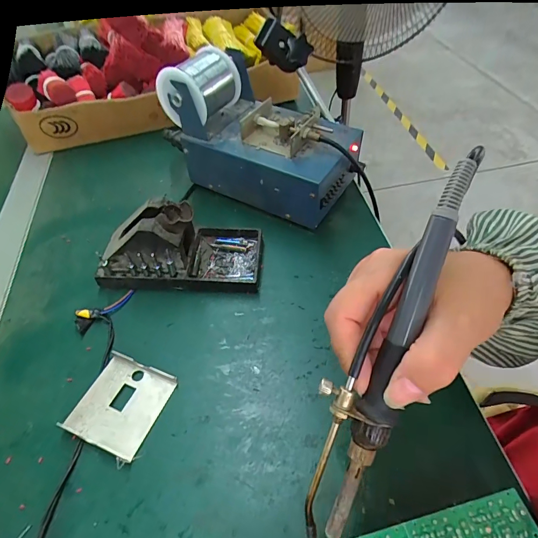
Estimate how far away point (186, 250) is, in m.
0.342
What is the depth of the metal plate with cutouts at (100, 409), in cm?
30.2
